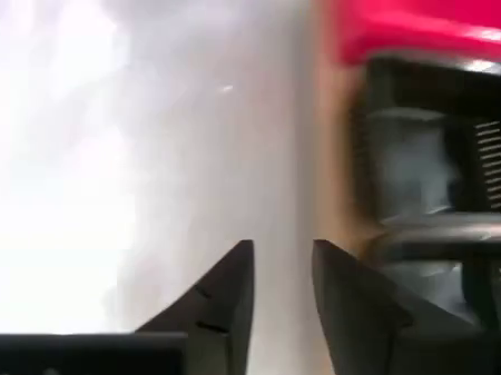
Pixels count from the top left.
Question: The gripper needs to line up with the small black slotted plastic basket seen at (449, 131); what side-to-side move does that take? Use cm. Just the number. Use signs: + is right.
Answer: +14.8

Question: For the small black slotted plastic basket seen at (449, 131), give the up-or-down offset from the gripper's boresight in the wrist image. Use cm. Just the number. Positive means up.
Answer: +0.3

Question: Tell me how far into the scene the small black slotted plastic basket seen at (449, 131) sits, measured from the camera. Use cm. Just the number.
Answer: 30.0

